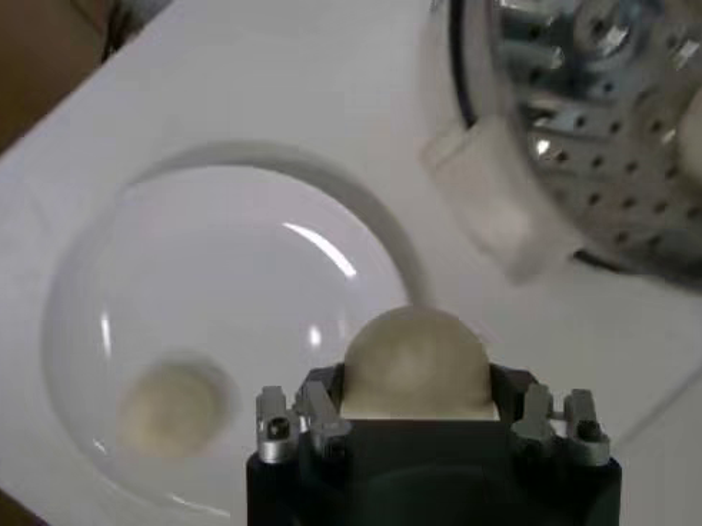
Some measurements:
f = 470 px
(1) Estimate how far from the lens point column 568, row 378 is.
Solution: 0.469 m.
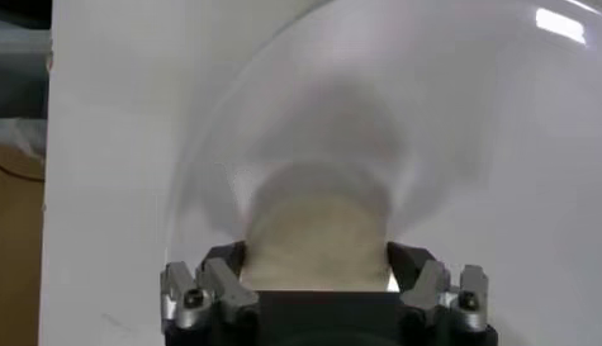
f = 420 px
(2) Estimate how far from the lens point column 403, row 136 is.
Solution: 0.243 m.
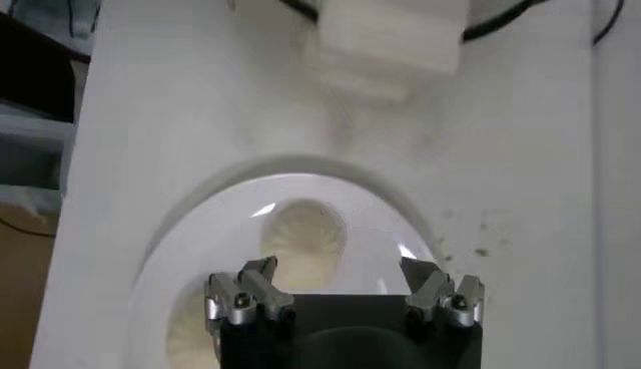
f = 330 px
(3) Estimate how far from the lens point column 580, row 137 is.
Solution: 0.403 m.
